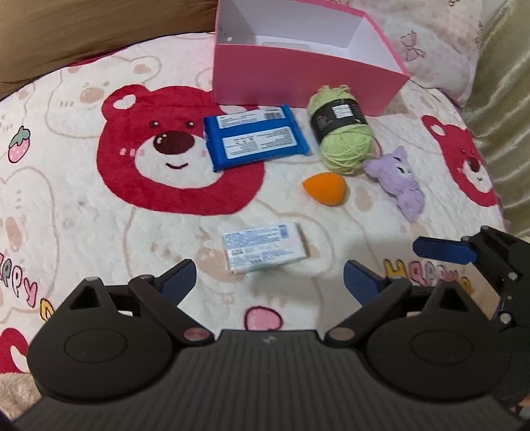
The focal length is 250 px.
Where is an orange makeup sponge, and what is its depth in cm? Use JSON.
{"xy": [326, 187], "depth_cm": 28.4}
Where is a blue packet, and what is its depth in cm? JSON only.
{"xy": [256, 135], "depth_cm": 30.7}
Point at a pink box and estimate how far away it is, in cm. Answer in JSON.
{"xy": [277, 50], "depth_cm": 25.1}
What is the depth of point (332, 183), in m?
0.282
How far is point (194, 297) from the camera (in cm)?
22.7
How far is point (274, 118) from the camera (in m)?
0.319
